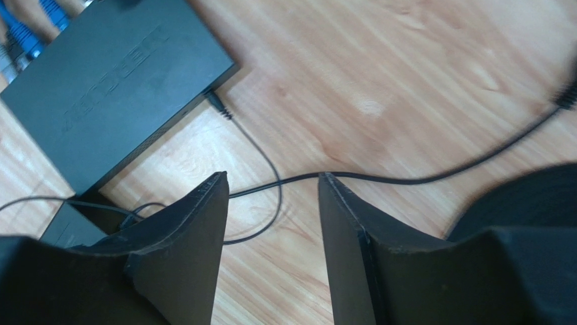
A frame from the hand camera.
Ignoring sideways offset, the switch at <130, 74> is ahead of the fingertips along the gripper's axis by 10 cm.
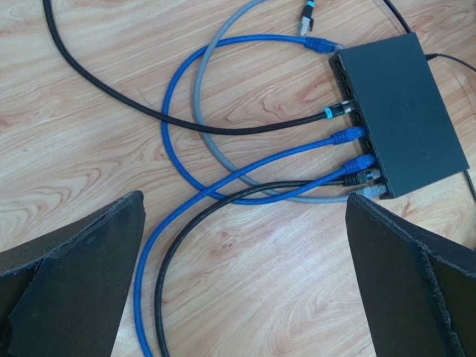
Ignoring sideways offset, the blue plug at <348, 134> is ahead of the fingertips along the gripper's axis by 17 cm.
